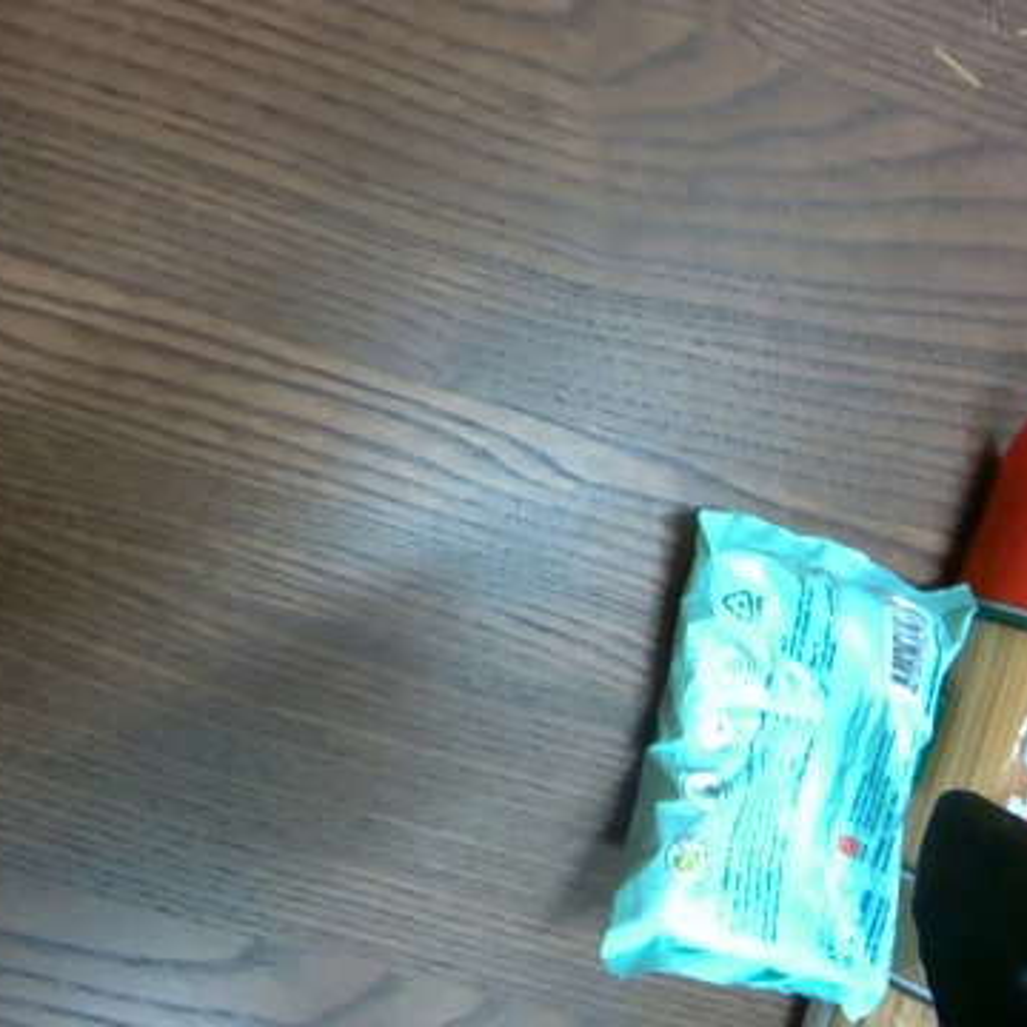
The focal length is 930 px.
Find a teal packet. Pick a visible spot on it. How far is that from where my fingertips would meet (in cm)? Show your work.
Where the fingertips would meet: at (408, 845), depth ≈ 9.5 cm
Teal packet: at (817, 646), depth ≈ 25.0 cm
Forward = object depth − fingertip depth = 25.0 − 9.5 = 15.5 cm
Right of the fingertips ≈ 10.9 cm
Down from the fingertips ≈ 0.1 cm
Total distance = √(forward² + right² + down²) = √(15.5² + 10.9² + 0.1²) = 18.9 cm
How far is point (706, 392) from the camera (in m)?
0.272
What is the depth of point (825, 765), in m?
0.248
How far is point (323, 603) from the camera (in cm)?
26.3
